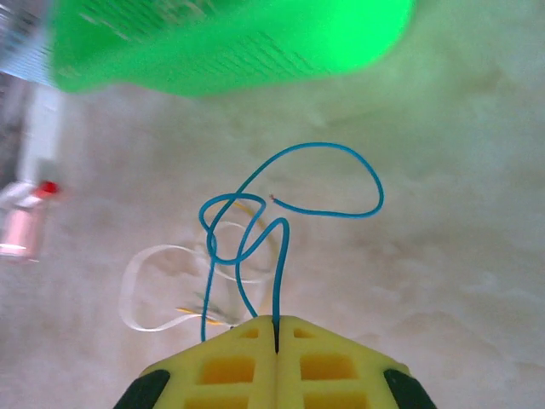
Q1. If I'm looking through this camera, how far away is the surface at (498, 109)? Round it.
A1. 14 centimeters

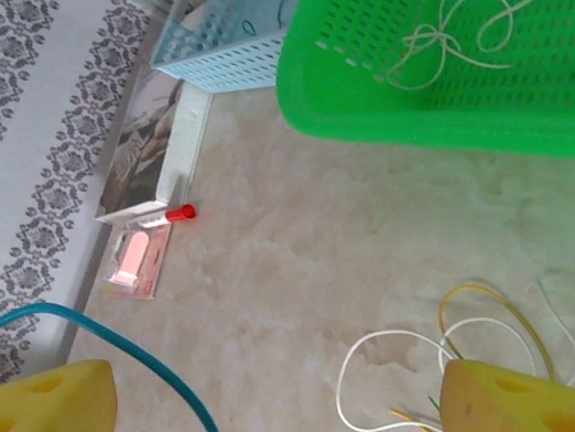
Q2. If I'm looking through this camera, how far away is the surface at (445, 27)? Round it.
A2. 35 centimeters

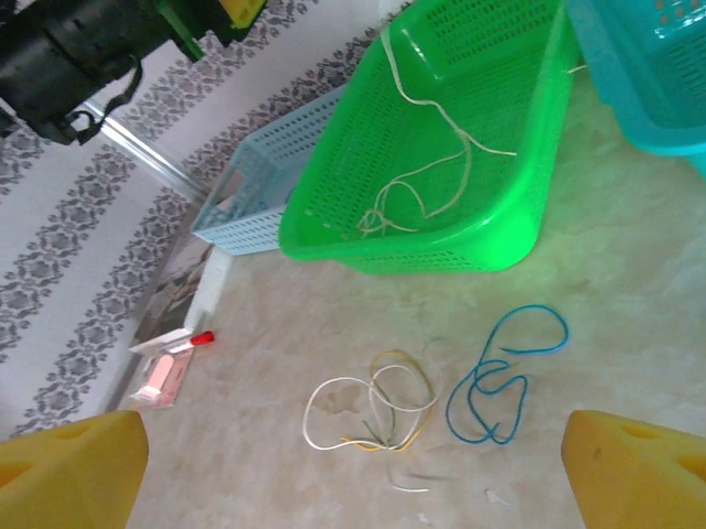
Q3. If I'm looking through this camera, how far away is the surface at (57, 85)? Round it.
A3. 27 centimeters

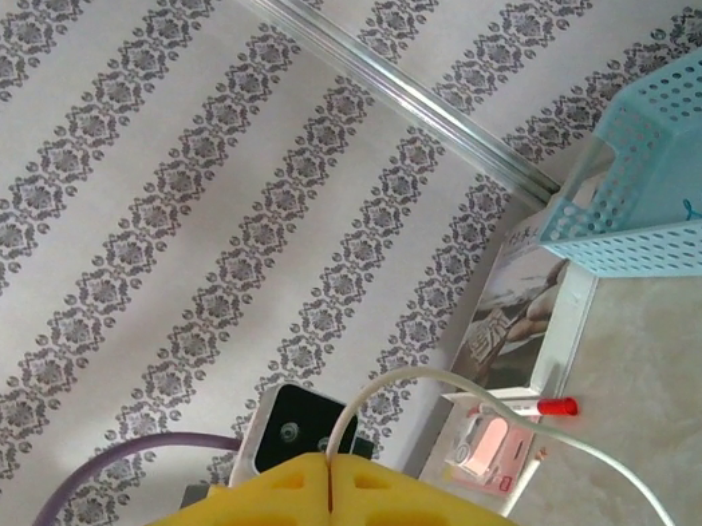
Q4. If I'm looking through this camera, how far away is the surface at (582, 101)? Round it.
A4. 69 centimeters

